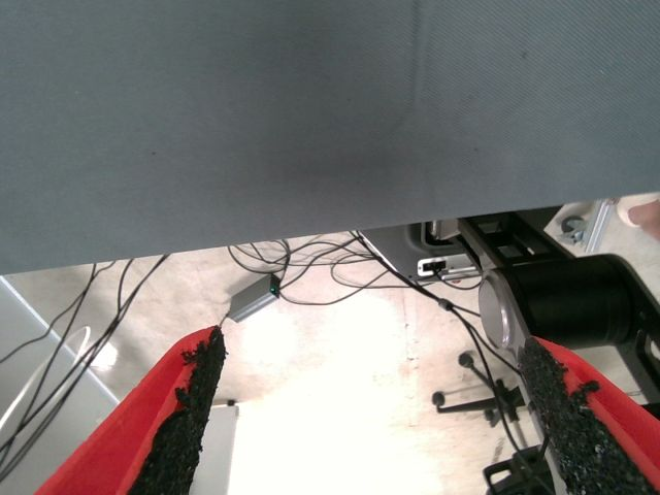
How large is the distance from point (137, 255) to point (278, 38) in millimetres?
144

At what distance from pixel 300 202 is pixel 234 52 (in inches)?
3.06

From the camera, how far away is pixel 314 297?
1.521m

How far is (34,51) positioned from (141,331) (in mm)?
1664

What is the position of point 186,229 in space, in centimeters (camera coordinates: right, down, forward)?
(-8.2, -1.2, 21.8)

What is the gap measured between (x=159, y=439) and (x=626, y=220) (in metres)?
1.618

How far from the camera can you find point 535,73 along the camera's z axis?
0.176 m

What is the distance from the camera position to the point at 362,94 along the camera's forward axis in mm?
178

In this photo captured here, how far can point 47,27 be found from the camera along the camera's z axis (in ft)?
0.504

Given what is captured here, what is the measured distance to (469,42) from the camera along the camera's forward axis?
0.166m

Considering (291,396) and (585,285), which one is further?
(291,396)

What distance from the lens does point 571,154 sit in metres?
0.203

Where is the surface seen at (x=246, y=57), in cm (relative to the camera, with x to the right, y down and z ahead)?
(-3.7, -8.0, 16.5)

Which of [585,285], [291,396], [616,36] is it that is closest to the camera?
[616,36]

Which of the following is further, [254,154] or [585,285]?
[585,285]

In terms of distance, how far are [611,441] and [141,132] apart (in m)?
0.198

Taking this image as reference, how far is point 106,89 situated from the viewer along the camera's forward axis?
0.556 feet

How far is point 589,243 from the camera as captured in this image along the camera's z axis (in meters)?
1.303

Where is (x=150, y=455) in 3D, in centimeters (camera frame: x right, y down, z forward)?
(-2.9, 3.2, 6.2)

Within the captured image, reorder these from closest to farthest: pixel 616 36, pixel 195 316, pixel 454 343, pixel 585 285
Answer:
pixel 616 36 → pixel 585 285 → pixel 195 316 → pixel 454 343

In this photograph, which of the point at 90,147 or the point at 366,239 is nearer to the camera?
the point at 90,147

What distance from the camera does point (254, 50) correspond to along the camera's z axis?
163 mm

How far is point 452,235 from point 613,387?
0.776 metres
